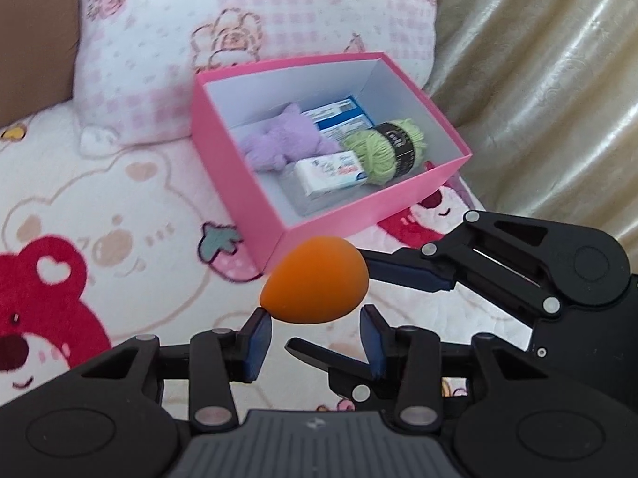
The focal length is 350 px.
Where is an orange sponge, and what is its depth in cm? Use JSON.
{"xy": [319, 283], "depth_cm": 14.5}
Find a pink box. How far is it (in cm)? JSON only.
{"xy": [233, 99], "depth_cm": 39.7}
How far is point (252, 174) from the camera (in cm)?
29.3
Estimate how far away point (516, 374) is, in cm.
7.6
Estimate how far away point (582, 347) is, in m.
0.098
